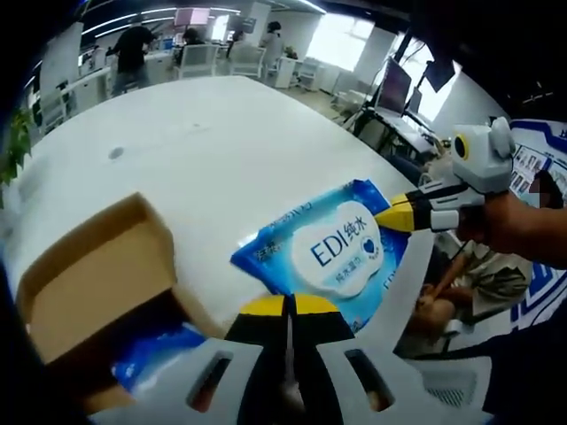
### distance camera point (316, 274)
12.7 cm

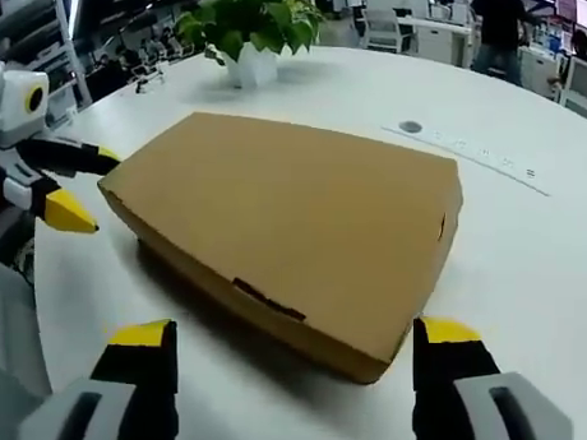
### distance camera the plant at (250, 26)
49.8 cm

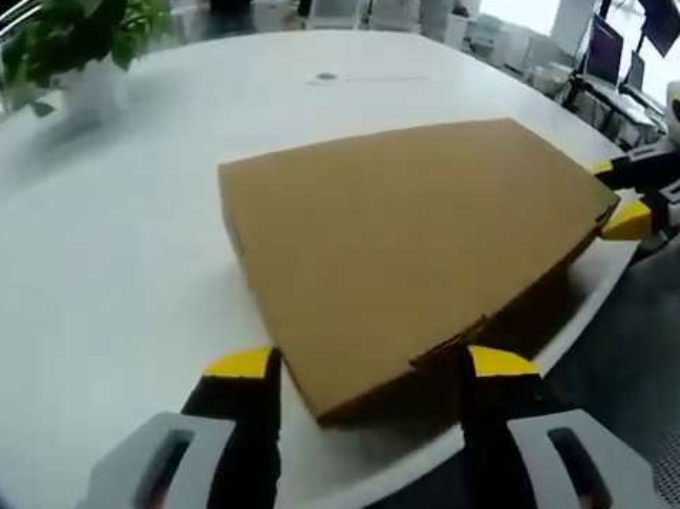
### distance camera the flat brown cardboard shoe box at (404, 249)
13.7 cm

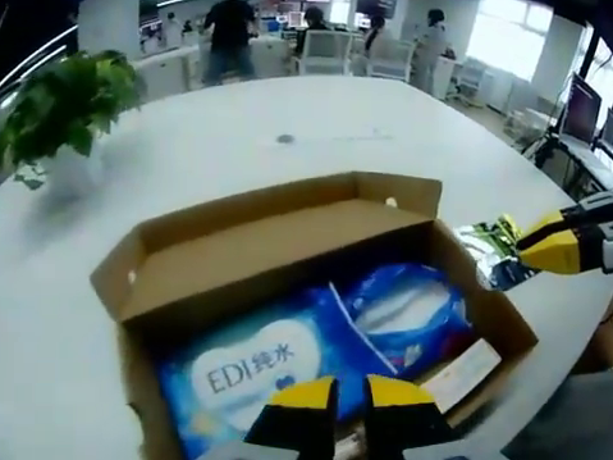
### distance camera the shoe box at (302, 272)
21.2 cm

